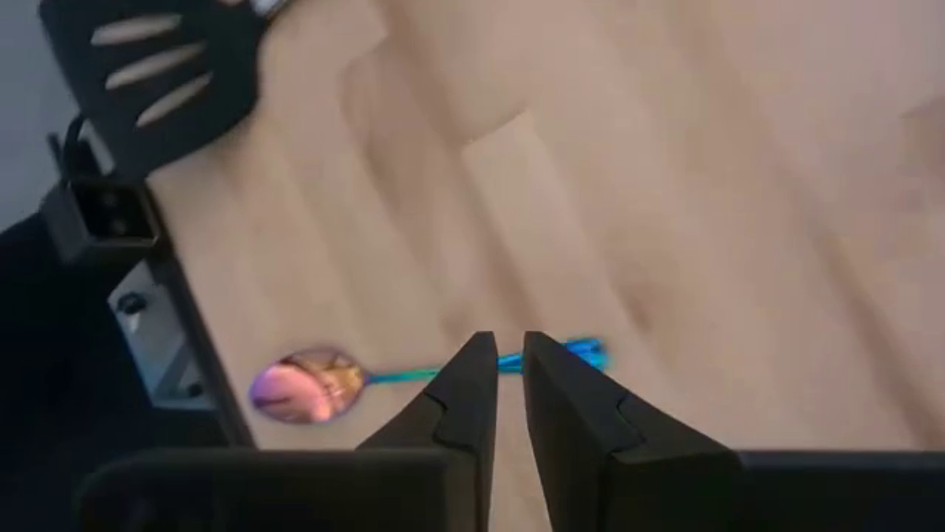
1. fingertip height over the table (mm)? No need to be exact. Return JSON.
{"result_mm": 143}
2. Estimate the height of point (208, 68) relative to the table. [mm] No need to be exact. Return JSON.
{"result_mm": 15}
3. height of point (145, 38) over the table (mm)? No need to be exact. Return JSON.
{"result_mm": 25}
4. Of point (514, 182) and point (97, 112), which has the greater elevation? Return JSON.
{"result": "point (97, 112)"}
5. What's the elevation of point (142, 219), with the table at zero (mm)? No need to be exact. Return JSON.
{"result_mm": 18}
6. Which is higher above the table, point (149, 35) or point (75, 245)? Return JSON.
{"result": "point (75, 245)"}
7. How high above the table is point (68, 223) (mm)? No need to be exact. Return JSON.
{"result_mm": 56}
